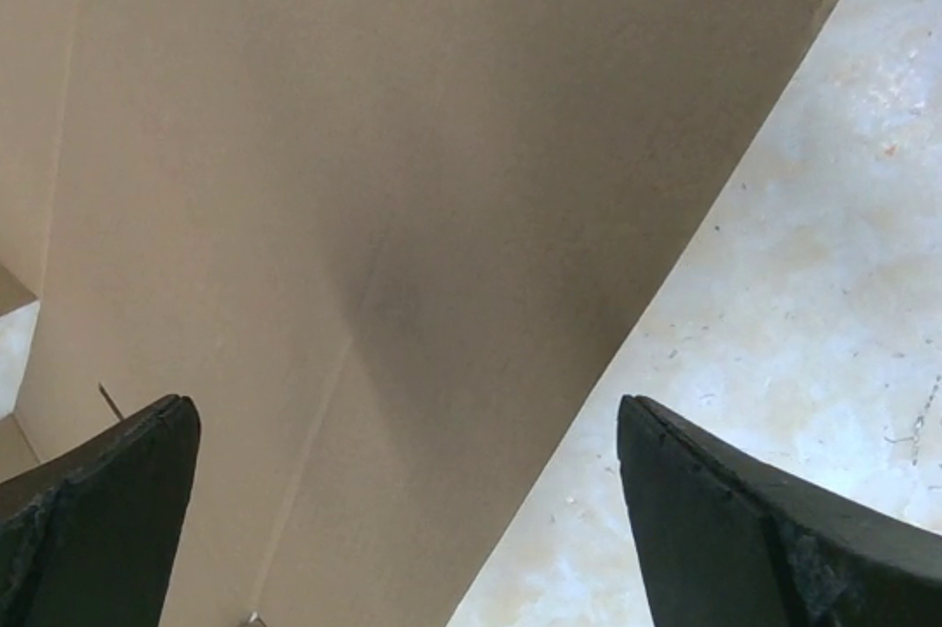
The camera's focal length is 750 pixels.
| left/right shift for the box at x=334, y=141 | 2 cm to the left |
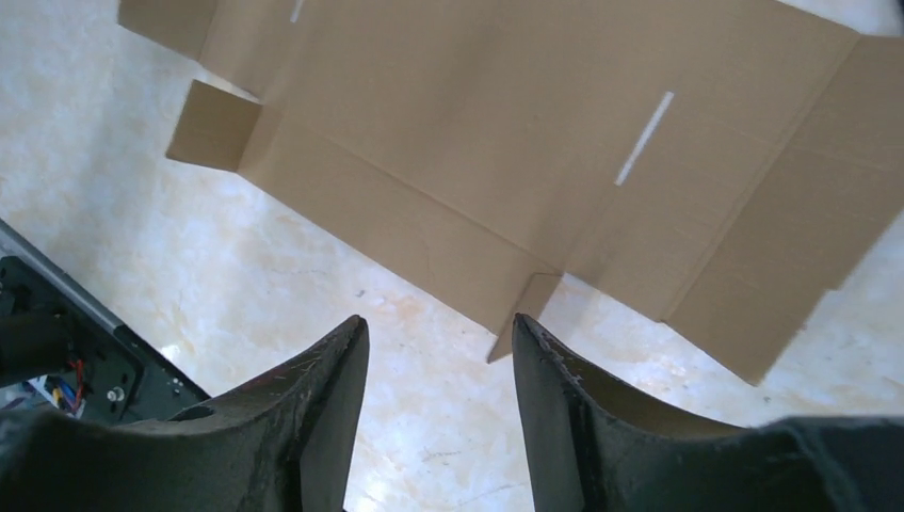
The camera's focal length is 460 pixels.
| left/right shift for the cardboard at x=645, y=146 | 12 cm to the right |
